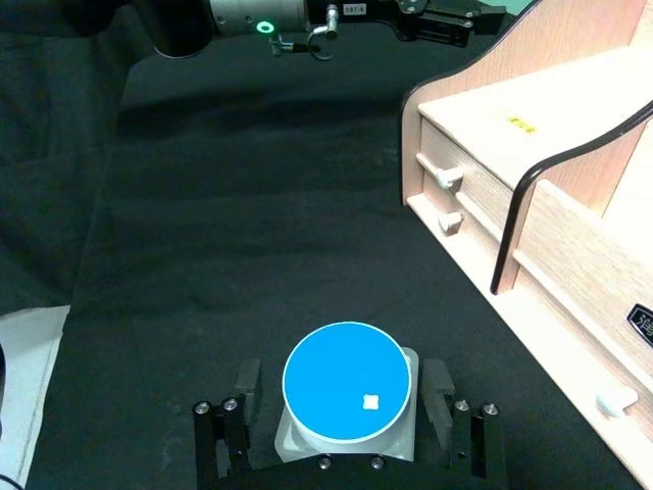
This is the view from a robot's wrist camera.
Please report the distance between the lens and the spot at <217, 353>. About 0.250 metres.
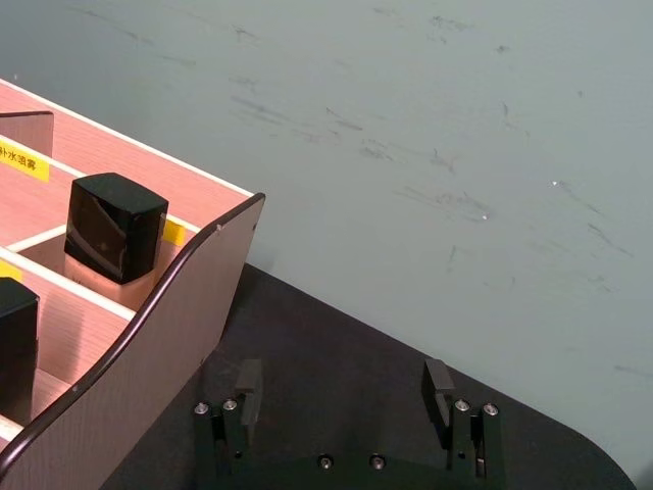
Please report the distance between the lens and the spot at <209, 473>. About 0.115 metres.
